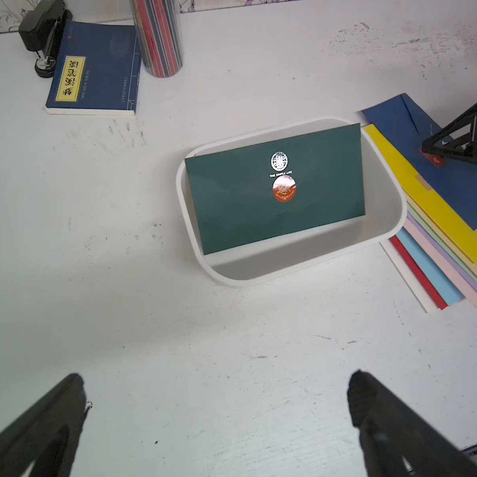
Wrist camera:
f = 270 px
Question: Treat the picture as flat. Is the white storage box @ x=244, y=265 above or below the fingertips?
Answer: Above

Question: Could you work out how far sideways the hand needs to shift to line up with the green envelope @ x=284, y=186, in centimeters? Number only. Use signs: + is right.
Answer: 7.0

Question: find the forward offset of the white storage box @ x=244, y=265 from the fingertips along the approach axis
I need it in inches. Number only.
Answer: 8.4

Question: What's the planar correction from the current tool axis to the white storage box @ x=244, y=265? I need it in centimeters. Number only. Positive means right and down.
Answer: [2.6, 9.1]

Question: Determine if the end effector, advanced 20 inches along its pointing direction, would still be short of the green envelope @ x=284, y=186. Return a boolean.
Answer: False

